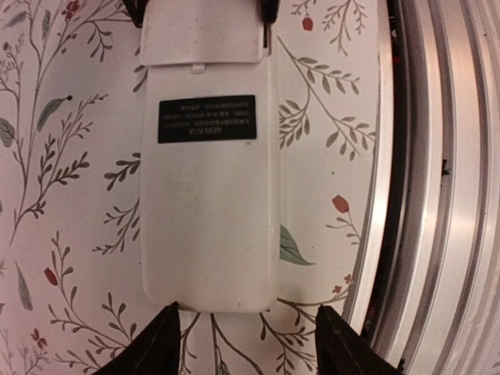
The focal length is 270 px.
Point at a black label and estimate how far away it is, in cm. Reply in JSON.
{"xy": [219, 117], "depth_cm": 9.4}
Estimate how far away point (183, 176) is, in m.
0.094
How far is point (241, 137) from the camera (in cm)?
9.3
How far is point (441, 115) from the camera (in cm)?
10.8
